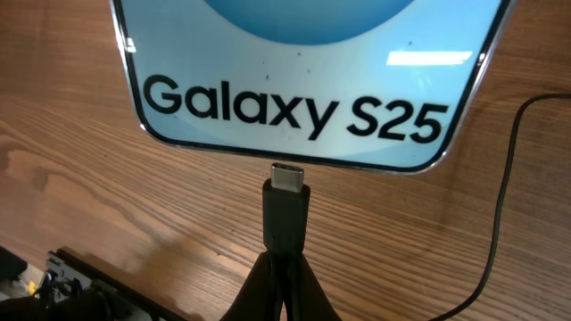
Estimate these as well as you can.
[request] Of the spot at pixel (499, 186) and the spot at pixel (109, 208), which lies nearer to the camera?
[reply] The spot at pixel (499, 186) is nearer the lens.
[request] Is it the spot at pixel (517, 241) or the spot at pixel (239, 145) that's closer to the camera?
[reply] The spot at pixel (239, 145).
[request] Which one's further back, the spot at pixel (58, 78) or the spot at pixel (408, 221)?
[reply] the spot at pixel (58, 78)
[request] Report the point-to-point distance between the spot at pixel (408, 221) and the spot at pixel (234, 207).
[reply] Best guess: 0.206 meters.
[request] How far is the spot at pixel (234, 207) from me, looking through this camera?
[reply] Approximately 0.373 meters.
[request] If you measured straight from the spot at pixel (109, 208) to the spot at pixel (239, 145) with a ruler, what would you get?
[reply] It comes to 0.478 meters.
